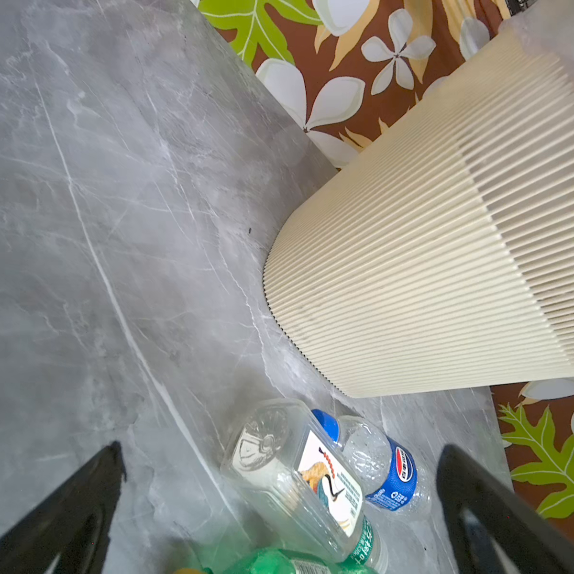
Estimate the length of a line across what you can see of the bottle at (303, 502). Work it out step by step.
True size ≈ 6.3 cm
Opposite edges: (274, 528), (348, 464)
Size in pixels = √((348 - 274)² + (528 - 464)²) = 98 px
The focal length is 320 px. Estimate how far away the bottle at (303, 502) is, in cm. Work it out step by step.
Distance = focal length × true size / size in pixels = 320 × 6.3 / 98 = 20.6 cm
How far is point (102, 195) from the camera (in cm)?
23.9
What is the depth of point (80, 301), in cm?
20.4
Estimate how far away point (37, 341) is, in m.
0.181
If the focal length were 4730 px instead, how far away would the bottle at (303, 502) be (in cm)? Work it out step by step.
Distance = focal length × true size / size in pixels = 4730 × 6.3 / 98 = 304.1 cm
